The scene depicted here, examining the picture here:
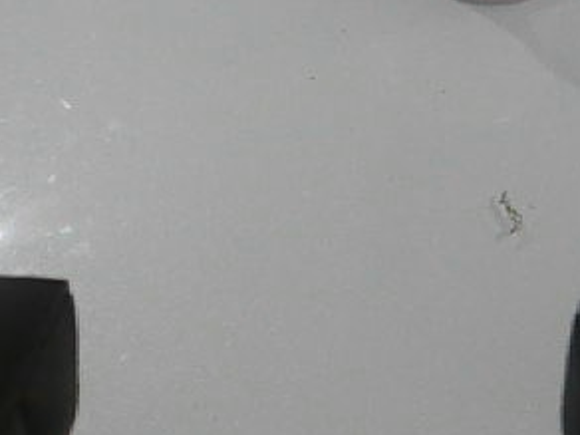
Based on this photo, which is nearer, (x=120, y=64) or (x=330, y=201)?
(x=330, y=201)

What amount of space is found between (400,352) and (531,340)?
46 mm

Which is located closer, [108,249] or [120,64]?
[108,249]

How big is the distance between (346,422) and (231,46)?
16.3 cm

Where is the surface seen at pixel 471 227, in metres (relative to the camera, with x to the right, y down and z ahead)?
(0.068, 0.004, 0.364)

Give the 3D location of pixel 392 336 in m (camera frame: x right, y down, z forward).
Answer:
(0.036, 0.042, 0.347)

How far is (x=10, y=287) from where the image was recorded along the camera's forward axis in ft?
0.36

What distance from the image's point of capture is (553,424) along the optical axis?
331 mm

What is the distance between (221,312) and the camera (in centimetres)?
35.3

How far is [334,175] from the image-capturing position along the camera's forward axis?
376 mm

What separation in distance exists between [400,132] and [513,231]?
5.9 centimetres

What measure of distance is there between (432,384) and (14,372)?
25.9 centimetres

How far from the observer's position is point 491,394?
0.34m

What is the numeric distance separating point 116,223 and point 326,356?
9.4 cm

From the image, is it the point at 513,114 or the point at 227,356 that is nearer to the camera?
the point at 227,356

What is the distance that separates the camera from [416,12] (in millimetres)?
409

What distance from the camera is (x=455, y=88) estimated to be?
391 mm

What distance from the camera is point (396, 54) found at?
1.311 feet

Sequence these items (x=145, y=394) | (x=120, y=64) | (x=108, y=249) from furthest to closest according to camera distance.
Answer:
(x=120, y=64) → (x=108, y=249) → (x=145, y=394)

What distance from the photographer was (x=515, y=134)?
0.38 metres

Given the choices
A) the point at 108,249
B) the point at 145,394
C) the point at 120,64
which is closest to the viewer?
the point at 145,394

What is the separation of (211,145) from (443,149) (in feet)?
0.30

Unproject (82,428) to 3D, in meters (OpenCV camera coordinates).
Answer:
(-0.069, 0.069, 0.336)
